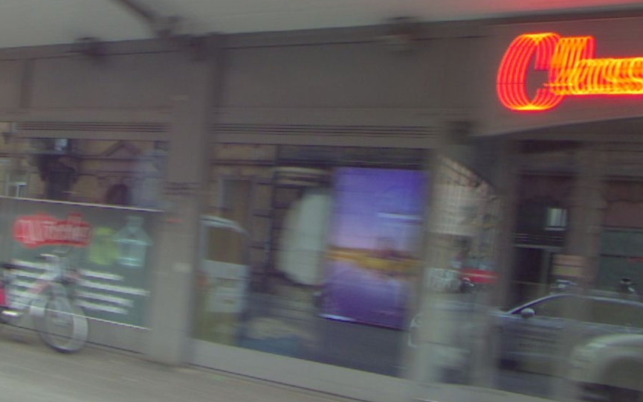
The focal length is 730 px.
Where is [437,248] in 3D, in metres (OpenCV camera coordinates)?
(1.00, 0.41, 6.74)

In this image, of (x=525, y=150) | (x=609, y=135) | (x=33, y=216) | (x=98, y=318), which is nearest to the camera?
(x=609, y=135)

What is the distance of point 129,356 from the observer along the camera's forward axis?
7722mm

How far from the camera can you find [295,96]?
7367 mm

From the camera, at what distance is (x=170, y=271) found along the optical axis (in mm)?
7581

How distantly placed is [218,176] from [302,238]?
3.62ft

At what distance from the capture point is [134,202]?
802cm

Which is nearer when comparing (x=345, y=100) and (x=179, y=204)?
(x=345, y=100)

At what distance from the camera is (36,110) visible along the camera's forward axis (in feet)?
28.3

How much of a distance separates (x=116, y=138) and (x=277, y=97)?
6.59 feet

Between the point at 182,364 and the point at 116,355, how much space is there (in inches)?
34.1

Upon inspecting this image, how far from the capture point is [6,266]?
25.5ft

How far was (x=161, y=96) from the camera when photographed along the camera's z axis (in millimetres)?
8001

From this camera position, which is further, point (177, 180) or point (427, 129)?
point (177, 180)

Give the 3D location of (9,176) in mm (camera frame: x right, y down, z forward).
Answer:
(-3903, -311, 8770)

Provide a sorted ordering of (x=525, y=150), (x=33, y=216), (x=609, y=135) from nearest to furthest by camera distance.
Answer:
(x=609, y=135) < (x=525, y=150) < (x=33, y=216)

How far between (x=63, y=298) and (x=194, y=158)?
2048mm

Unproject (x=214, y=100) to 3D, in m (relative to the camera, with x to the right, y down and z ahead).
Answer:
(-1.12, -1.01, 7.63)

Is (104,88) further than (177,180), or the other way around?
(104,88)

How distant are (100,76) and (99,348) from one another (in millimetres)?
3017

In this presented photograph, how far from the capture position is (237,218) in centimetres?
822

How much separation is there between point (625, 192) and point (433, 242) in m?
5.21

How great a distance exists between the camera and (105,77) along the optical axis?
8.31m
